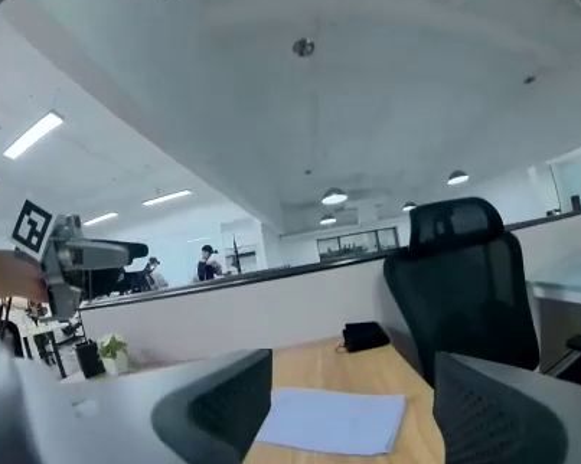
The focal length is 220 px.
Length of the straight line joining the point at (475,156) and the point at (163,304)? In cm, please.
My estimate is 619.0 cm.
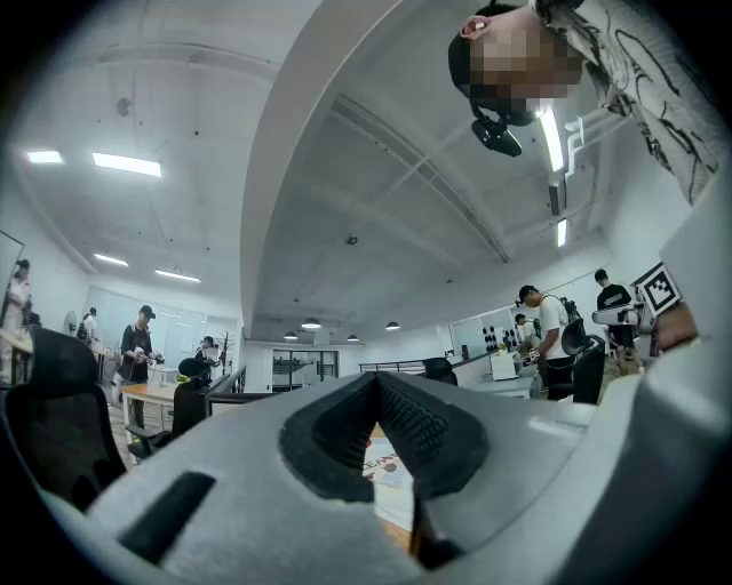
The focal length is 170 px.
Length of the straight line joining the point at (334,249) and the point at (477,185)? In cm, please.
My estimate is 297.0 cm.
